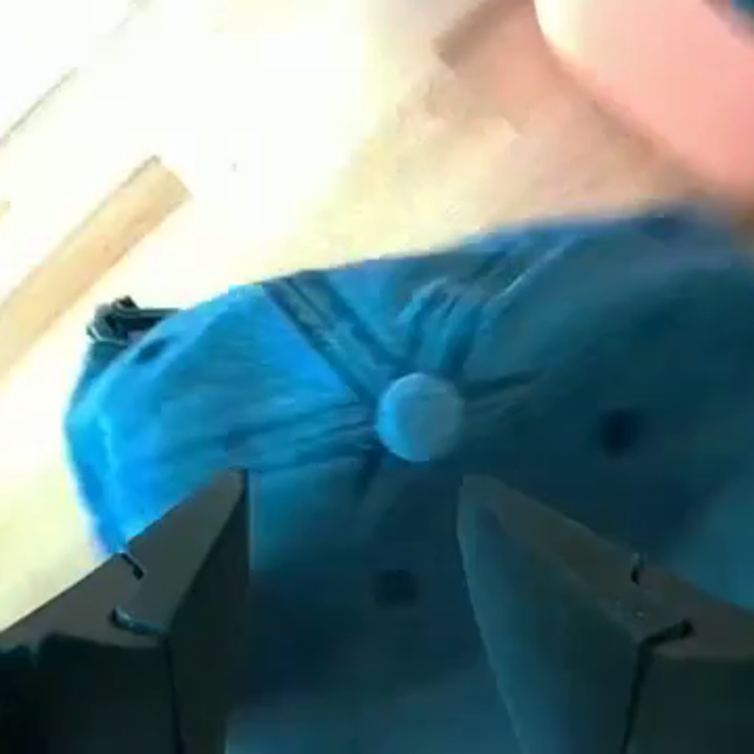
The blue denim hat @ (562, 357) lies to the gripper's right.
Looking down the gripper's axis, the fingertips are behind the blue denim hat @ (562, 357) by 48 millimeters.
